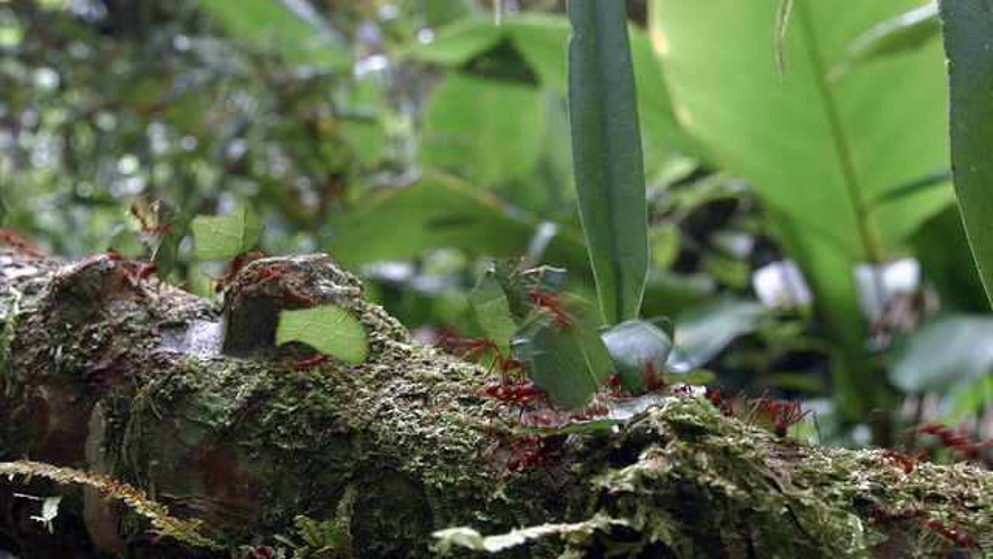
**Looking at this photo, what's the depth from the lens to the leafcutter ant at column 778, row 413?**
It's about 215 millimeters away.

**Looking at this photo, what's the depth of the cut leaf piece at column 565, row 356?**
It's about 200 millimeters away.

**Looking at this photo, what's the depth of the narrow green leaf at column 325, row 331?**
It's about 219 millimeters away.

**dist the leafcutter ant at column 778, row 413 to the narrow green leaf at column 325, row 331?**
About 80 millimeters, straight-line.

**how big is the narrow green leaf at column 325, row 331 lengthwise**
It's about 16 millimeters long.

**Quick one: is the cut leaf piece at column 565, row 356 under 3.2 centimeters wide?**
Yes

